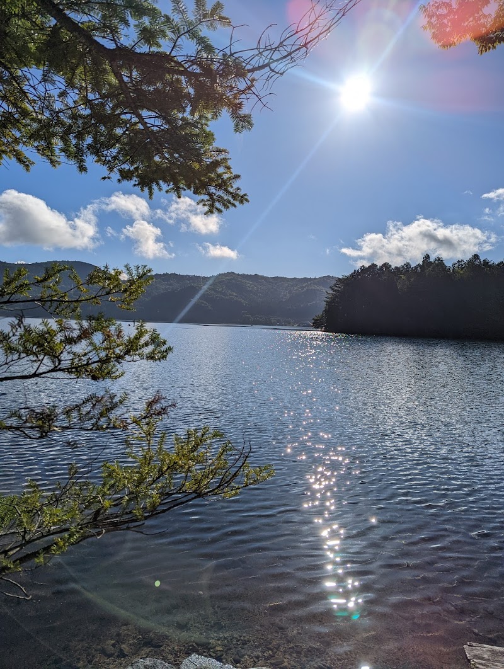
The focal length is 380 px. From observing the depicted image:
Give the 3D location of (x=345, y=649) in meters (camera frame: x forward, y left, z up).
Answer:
(6.68, -1.62, -5.47)

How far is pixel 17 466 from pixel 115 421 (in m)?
13.3

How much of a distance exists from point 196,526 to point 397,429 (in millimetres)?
15067

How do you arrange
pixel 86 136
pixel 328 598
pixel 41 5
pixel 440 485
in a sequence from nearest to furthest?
pixel 41 5
pixel 86 136
pixel 328 598
pixel 440 485

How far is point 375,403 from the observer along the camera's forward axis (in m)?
29.9

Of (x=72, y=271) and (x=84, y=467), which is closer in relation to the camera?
(x=72, y=271)

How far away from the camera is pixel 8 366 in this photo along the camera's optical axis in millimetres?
3742

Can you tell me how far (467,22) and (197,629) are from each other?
649 inches

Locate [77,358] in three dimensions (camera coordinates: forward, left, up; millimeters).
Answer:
(4254, 1933, -261)

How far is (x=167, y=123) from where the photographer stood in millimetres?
5961

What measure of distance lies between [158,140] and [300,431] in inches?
720

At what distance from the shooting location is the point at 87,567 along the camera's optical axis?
889cm

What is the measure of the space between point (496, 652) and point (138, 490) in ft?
21.0

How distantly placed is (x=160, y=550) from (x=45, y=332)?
26.0 ft

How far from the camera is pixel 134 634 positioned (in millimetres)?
6852

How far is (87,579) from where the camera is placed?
8.38 meters

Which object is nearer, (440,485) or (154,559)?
(154,559)

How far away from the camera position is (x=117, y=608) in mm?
7484

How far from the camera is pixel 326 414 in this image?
26188mm

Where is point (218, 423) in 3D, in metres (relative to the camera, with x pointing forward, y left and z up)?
(22.22, 1.91, -5.11)

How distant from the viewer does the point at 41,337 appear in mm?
3916

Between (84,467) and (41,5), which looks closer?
(41,5)

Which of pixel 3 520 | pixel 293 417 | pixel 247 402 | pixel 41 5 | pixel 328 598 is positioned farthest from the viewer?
pixel 247 402
